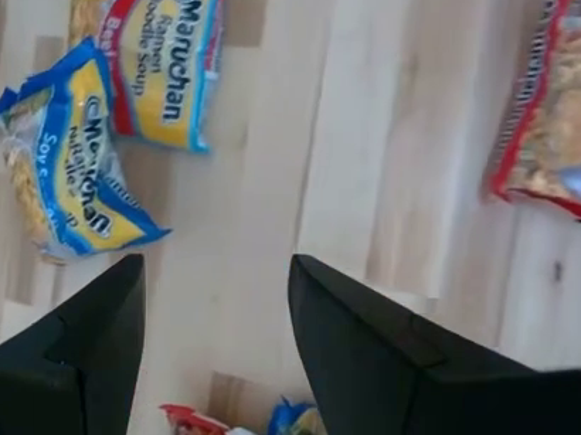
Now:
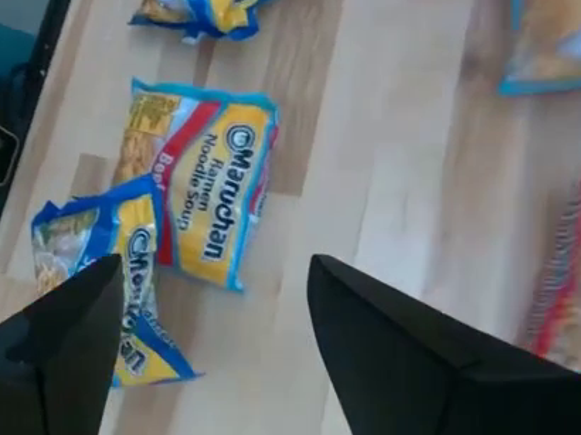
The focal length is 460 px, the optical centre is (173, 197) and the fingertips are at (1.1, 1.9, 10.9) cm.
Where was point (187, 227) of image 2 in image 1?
[143, 92]
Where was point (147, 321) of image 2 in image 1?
[110, 187]
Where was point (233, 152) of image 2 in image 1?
[180, 5]
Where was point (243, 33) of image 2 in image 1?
out of view
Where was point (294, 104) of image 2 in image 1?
out of view
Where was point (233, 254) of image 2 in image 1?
[191, 113]
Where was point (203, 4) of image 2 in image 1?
out of view
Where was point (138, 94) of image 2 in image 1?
out of view
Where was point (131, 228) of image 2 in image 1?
[83, 98]
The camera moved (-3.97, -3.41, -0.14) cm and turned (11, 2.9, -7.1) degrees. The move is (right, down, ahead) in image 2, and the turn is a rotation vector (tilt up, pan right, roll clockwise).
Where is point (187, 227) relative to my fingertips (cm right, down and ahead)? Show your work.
In image 1: (143, 92)
Lens distortion: small
Without the rotation = (143, 92) rotated by (-11, -2.9, 7.1) degrees = (128, 177)
Parallax in x = 128 - 187 = -59 px
Pixels from centre = 128 - 173 = -45 px
Depth = (focal length * move right - pixels from centre * move ahead) / parallax = (460 * (-3.97) - (-45) * (-0.14)) / (-59) = (-1826.2 - 6.3) / (-59) = -1832.5 / (-59) = 31.1 cm
Right of the camera = (x - centre x) * depth / focal length = (187 - 173) * 31.1 / 460 = 0.9 cm
Down from the camera = (y - centre y) * depth / focal length = (227 - 197) * 31.1 / 460 = 2.0 cm
Offset = (right, down, depth) - fingertips = (0.9, 2.0, 31.1) - (1.1, 1.9, 10.9) = (-0.2, 0.1, 20.2) cm
If I closed now, would that point be between the fingertips? no
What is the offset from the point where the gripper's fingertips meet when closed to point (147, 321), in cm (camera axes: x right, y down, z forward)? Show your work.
In image 1: (110, 187)
Lens distortion: small
Without the rotation = (110, 187) rotated by (-11, -2.9, 7.1) degrees = (81, 267)
Parallax in x = 81 - 147 = -66 px
Pixels from centre = 81 - 173 = -92 px
Depth = (focal length * move right - pixels from centre * move ahead) / parallax = (460 * (-3.97) - (-92) * (-0.14)) / (-66) = (-1826.2 - 12.88) / (-66) = -1839.08 / (-66) = 27.9 cm
Right of the camera = (x - centre x) * depth / focal length = (147 - 173) * 27.9 / 460 = -1.6 cm
Down from the camera = (y - centre y) * depth / focal length = (321 - 197) * 27.9 / 460 = 7.5 cm
Offset = (right, down, depth) - fingertips = (-1.6, 7.5, 27.9) - (1.1, 1.9, 10.9) = (-2.7, 5.6, 17.0) cm
If I closed now, would that point be between the fingertips? no
